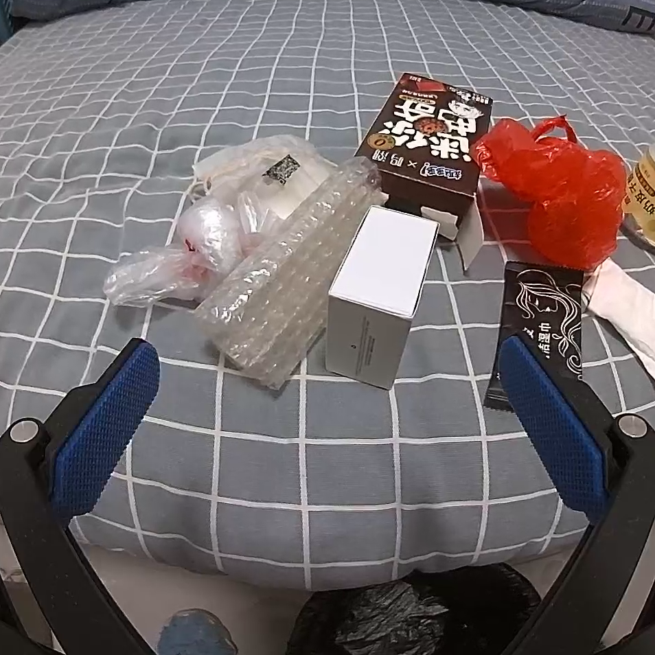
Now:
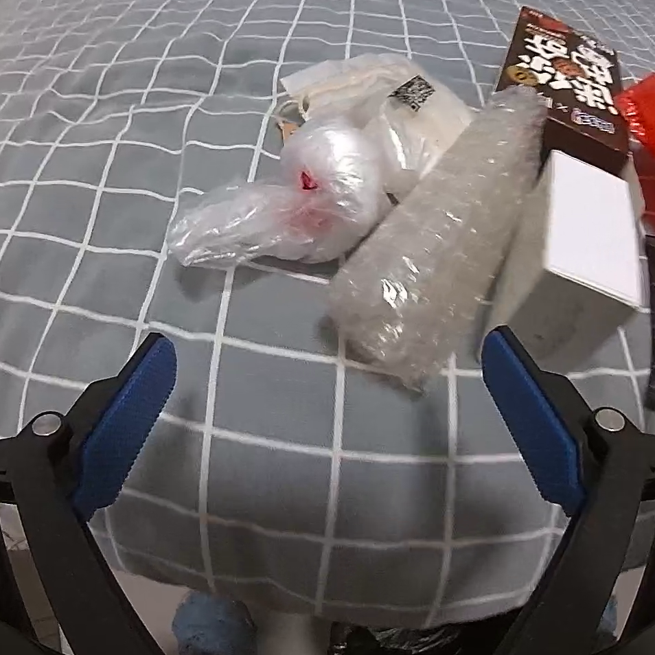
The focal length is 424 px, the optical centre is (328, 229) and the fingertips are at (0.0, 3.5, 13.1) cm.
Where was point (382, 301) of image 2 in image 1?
[218, 320]
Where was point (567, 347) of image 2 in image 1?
[377, 355]
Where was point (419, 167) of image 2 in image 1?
[265, 230]
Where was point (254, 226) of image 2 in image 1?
[158, 277]
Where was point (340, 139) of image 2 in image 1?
[211, 215]
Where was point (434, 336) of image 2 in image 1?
[282, 350]
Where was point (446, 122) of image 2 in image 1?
[304, 191]
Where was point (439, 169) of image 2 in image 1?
[279, 230]
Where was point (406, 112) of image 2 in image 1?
[276, 186]
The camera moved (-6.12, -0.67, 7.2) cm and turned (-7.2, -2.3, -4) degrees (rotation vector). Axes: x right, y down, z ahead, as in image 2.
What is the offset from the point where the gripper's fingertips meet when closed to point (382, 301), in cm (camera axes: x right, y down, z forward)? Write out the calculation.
In image 1: (218, 320)
Lens distortion: small
With the camera's turn undone = (218, 320) rotated by (7.2, 2.3, 4) degrees = (234, 258)
Parallax in x = 234 - 382 = -148 px
Pixels from centre = 234 - 328 = -94 px
Depth = (focal length × move right - pixels from centre × move ahead) / parallax = (424 × (-6.12) - (-94) × 7.2) / (-148) = (-2594.88 - (-676.8)) / (-148) = -1918.08 / (-148) = 13.0 cm
Right of the camera = (x - centre x) × depth / focal length = (382 - 328) × 13.0 / 424 = 1.7 cm
Down from the camera = (y - centre y) × depth / focal length = (301 - 229) × 13.0 / 424 = 2.2 cm
From the fingertips = (right, down, depth) - fingertips = (1.7, 2.2, 13.0) - (0.0, 3.5, 13.1) = (1.7, -1.3, -0.1) cm
Would the fingertips close on that exact spot? maybe
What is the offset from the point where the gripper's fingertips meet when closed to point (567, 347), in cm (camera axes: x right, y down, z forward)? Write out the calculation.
In image 1: (377, 355)
Lens distortion: too large to triangulate
Depth ≈ 13.8 cm
Right of the camera ≈ 9.1 cm
Down from the camera ≈ 4.5 cm
From the fingertips = (right, down, depth) - fingertips = (9.1, 4.5, 13.8) - (0.0, 3.5, 13.1) = (9.1, 1.0, 0.7) cm
Would the fingertips close on that exact spot? no
